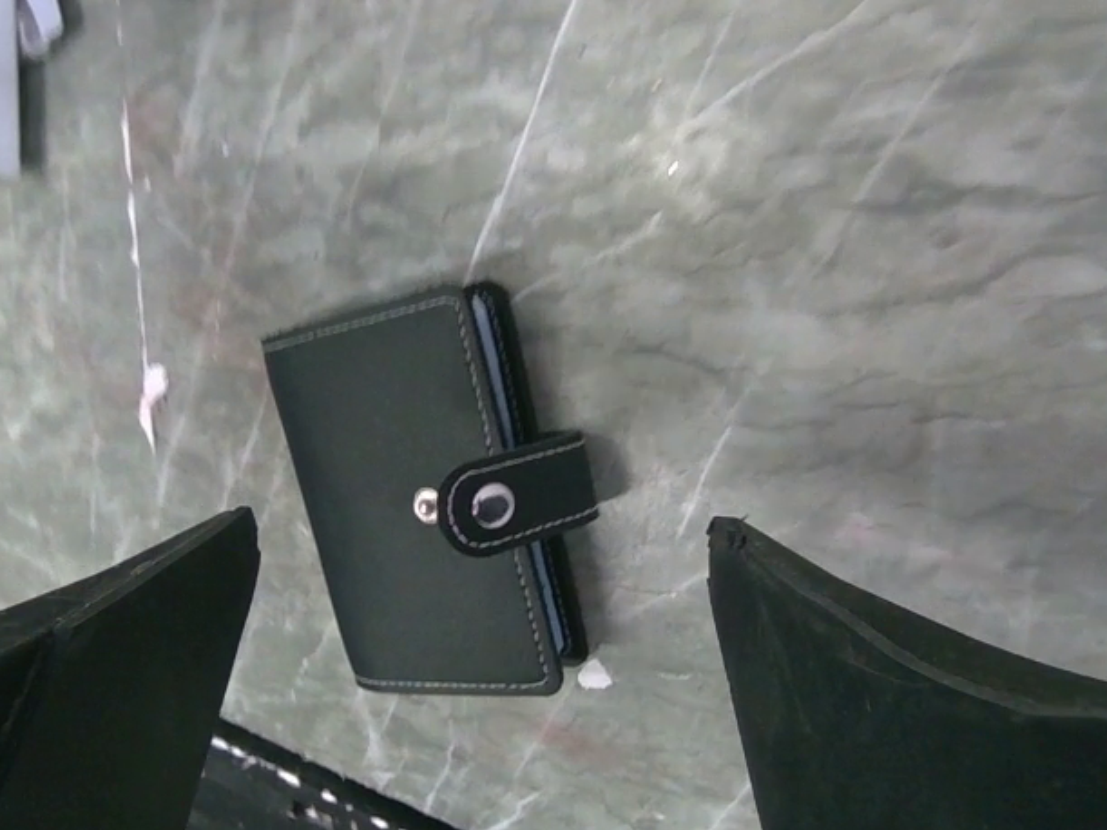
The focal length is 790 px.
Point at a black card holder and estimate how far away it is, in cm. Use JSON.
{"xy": [446, 493], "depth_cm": 17.0}
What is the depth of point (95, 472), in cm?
29.8
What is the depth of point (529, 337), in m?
0.20
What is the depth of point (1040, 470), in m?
0.15
